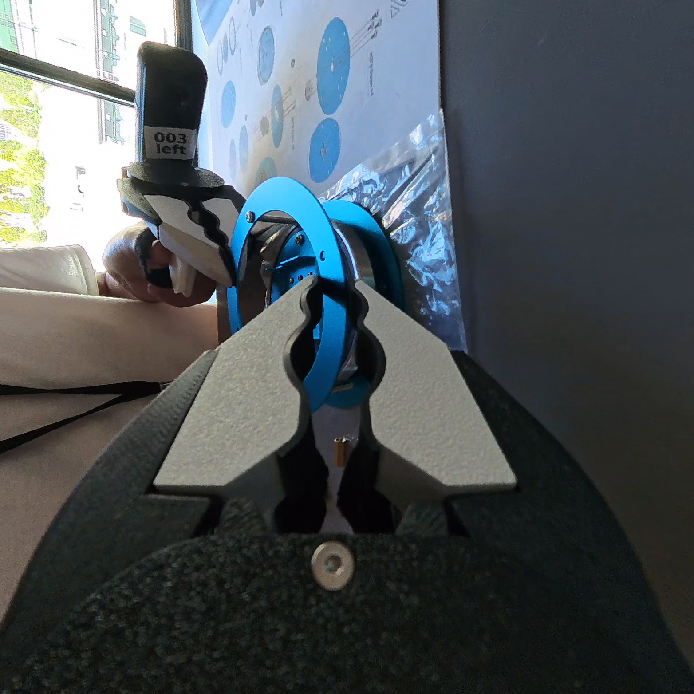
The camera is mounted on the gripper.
Measured from the camera, the point at (x=98, y=60) is 160 centimetres away.
Out of the point at (x=81, y=31) and the point at (x=403, y=400), closest to the camera is the point at (x=403, y=400).
The point at (x=403, y=683) appears at a camera distance of 4 centimetres.
Of the two, the point at (x=419, y=267) and the point at (x=10, y=573), the farther is the point at (x=10, y=573).
The point at (x=670, y=544) lies at a distance from the point at (x=403, y=400) of about 8 centimetres.
The image puts the point at (x=670, y=544) at a depth of 10 centimetres.
distance from the point at (x=403, y=683) to the point at (x=98, y=60) is roughly 244 centimetres
